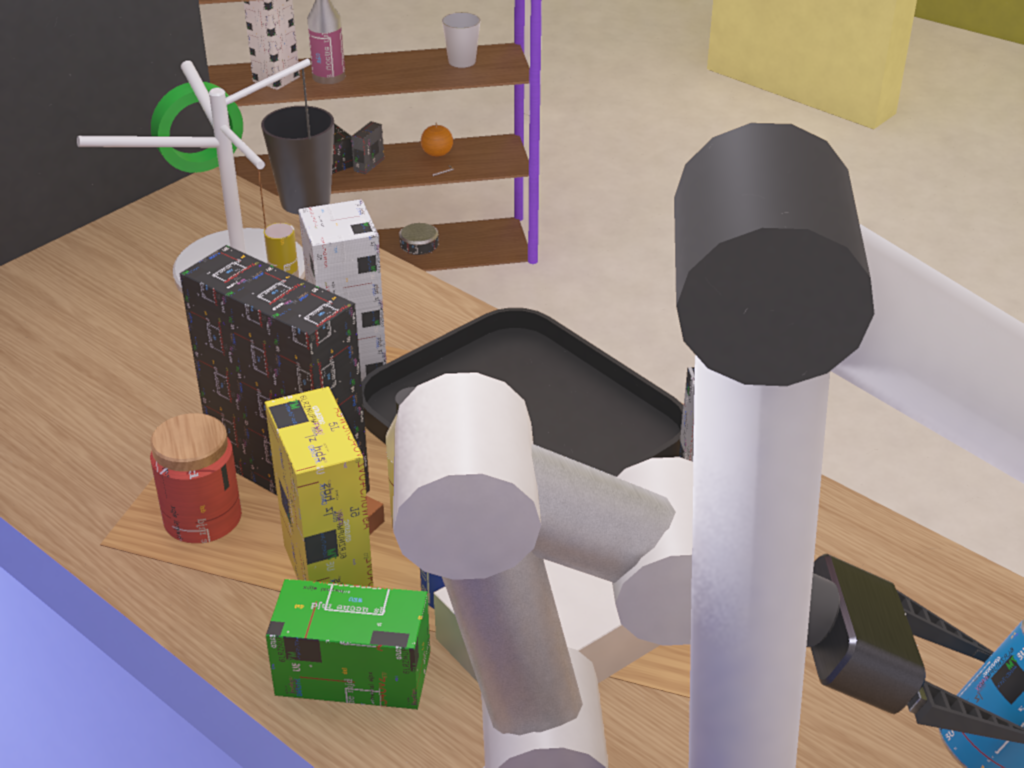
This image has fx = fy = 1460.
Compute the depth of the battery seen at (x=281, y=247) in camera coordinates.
5.1 feet
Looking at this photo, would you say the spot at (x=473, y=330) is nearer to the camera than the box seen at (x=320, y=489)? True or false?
false
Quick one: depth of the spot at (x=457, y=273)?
10.3 feet
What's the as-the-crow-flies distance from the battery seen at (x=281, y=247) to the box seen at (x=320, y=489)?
1.5 feet
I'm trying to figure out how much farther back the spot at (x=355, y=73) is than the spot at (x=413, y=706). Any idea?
5.6 feet
